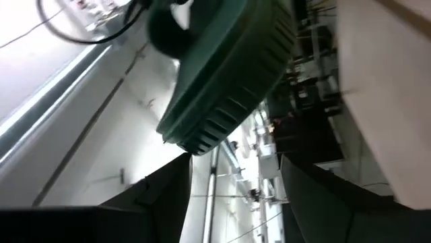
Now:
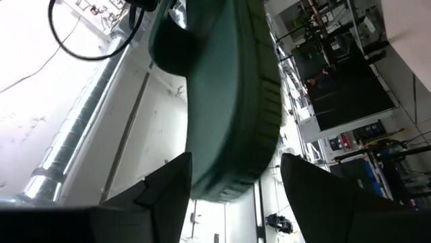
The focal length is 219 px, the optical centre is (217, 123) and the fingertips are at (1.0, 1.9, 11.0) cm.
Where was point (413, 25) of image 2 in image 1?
[361, 85]
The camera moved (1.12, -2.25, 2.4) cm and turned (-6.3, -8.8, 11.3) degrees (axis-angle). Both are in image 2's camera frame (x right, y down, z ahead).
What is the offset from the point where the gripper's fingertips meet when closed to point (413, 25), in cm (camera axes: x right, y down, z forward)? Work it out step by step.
Same point in image 1: (361, 85)
Lens distortion: small, but the shift is too small to rely on once the turn is undone
Estimated depth ≈ 22.3 cm
Right of the camera ≈ 20.2 cm
Down from the camera ≈ -10.1 cm
Offset = (right, down, depth) − fingertips = (20.2, -10.1, 22.3) − (1.0, 1.9, 11.0) = (19.2, -12.0, 11.3) cm
Would the fingertips close on that exact spot? no
